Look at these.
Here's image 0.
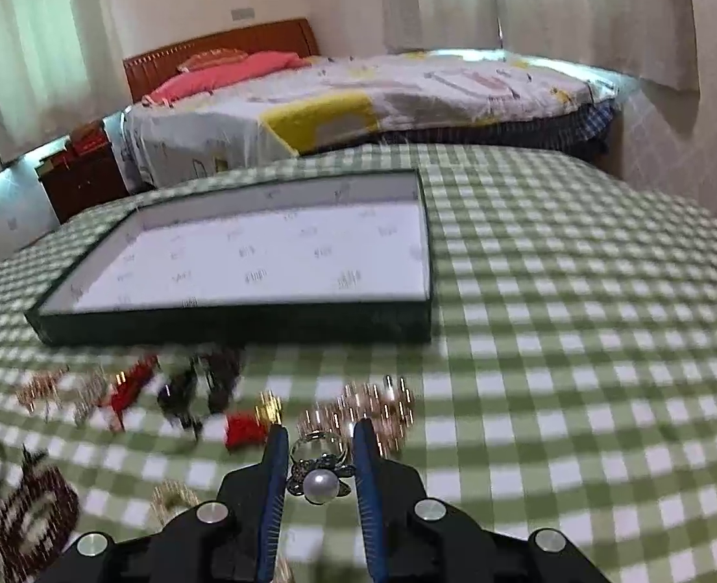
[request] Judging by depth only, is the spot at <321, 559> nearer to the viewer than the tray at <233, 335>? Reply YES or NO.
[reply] YES.
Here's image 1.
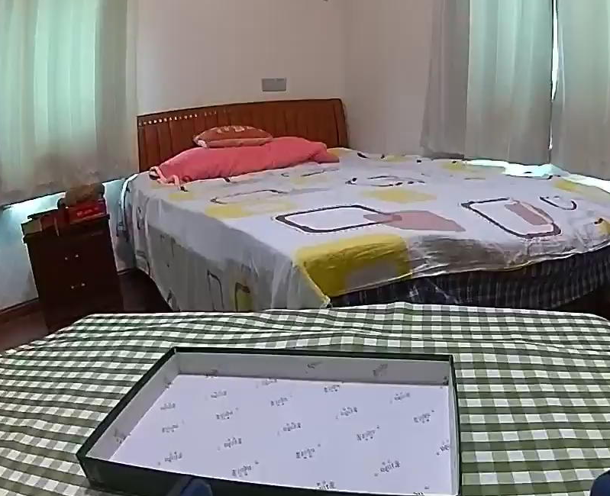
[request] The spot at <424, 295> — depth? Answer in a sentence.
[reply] The spot at <424, 295> is at a depth of 84.3cm.
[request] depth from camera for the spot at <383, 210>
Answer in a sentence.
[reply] The camera's distance to the spot at <383, 210> comes out to 106.7cm.
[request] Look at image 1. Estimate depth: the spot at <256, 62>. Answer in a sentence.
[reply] The estimated depth of the spot at <256, 62> from the camera is 279.0cm.
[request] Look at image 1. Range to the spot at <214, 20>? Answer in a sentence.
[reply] The range from the camera to the spot at <214, 20> is 259.5cm.
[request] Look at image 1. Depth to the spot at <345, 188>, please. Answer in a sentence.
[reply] The camera's distance to the spot at <345, 188> comes out to 145.2cm.
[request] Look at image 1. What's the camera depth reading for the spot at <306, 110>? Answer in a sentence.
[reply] The depth of the spot at <306, 110> is 296.4cm.
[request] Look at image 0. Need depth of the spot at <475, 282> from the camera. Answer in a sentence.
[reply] In camera coordinates, the spot at <475, 282> has a depth of 26.8cm.
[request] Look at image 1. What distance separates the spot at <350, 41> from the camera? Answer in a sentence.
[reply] Along the camera's viewing axis, the spot at <350, 41> is 291.2cm out.
